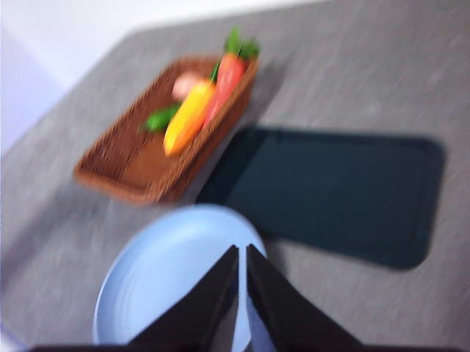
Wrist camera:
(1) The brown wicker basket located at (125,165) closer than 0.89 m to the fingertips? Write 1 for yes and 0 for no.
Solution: 1
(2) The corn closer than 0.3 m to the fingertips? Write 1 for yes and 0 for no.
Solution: 0
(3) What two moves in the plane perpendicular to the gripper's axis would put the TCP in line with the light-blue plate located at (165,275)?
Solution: 0.088 m to the left, then 0.177 m down
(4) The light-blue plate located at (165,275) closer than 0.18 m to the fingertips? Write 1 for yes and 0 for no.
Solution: 0
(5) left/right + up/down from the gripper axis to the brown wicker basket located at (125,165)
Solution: 0.184 m to the left, then 0.106 m down
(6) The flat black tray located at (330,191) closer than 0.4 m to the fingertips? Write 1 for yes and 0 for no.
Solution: 1
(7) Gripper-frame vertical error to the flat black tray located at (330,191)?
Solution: 0.079 m down
